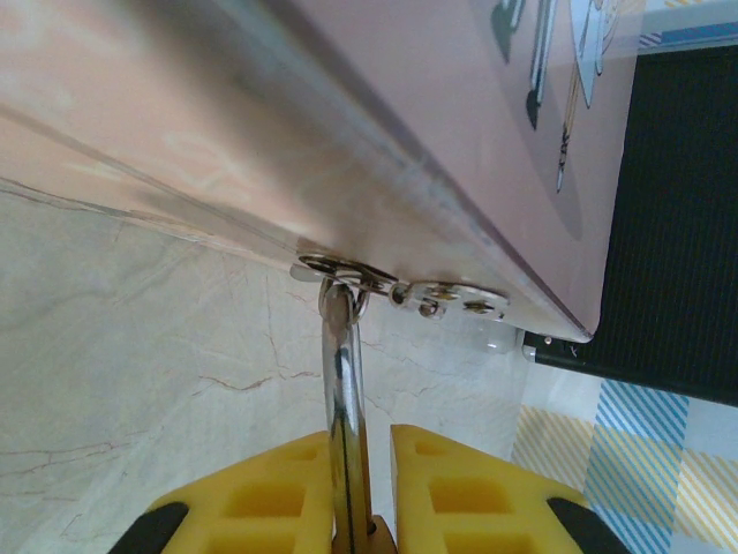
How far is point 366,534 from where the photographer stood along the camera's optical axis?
0.068 metres

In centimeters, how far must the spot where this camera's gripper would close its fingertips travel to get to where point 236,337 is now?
5.8

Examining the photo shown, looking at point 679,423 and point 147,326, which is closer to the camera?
point 147,326

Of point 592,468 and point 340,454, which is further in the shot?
point 592,468

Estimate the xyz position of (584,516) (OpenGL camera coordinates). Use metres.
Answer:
(0.029, -0.031, -0.059)

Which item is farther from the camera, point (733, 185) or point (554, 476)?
point (554, 476)

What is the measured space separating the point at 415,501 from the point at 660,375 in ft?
1.296

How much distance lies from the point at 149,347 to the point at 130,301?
0.042 ft

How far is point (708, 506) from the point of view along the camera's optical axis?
18.50 inches

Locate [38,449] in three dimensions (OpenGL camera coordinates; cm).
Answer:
(-6.6, -3.5, -9.1)

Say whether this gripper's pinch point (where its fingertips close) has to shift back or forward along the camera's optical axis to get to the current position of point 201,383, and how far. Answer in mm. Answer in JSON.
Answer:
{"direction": "forward", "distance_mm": 31}

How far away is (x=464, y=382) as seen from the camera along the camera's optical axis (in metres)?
0.326

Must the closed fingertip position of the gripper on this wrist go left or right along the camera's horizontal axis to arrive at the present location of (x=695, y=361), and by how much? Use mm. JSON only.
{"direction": "right", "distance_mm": 268}

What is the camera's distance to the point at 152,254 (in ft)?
0.350

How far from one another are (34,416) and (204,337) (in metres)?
0.042

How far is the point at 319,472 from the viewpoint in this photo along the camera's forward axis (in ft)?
0.230

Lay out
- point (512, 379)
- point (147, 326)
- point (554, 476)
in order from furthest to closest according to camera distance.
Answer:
point (554, 476) > point (512, 379) > point (147, 326)

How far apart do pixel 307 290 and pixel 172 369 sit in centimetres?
5.5

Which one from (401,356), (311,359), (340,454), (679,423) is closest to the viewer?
(340,454)

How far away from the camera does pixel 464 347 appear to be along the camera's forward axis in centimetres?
31.3

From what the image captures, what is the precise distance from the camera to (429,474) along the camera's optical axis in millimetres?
69

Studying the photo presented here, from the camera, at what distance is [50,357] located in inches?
3.57

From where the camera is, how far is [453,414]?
31.5 centimetres

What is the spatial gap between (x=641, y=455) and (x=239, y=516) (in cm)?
58.0

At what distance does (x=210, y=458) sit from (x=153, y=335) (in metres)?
0.044

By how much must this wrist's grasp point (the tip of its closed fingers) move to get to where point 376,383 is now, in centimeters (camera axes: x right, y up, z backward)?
(0.6, -1.4, -11.8)

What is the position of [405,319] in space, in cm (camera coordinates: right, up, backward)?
(2.1, -2.0, -22.7)
